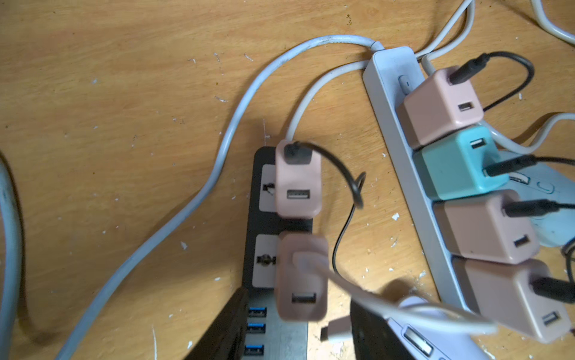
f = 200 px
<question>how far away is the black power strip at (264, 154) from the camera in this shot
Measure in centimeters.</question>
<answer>Its depth is about 15.6 centimeters.</answer>
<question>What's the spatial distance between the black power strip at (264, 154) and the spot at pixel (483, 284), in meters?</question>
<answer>Estimated: 0.173 meters.</answer>
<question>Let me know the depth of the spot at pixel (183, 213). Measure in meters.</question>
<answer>Roughly 0.155 meters from the viewpoint.</answer>
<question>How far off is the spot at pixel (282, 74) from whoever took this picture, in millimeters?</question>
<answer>It's about 202 millimeters away.</answer>
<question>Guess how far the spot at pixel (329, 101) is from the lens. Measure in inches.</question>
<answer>Depth: 8.0 inches.</answer>
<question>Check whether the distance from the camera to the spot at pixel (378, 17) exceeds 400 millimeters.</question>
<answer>no</answer>
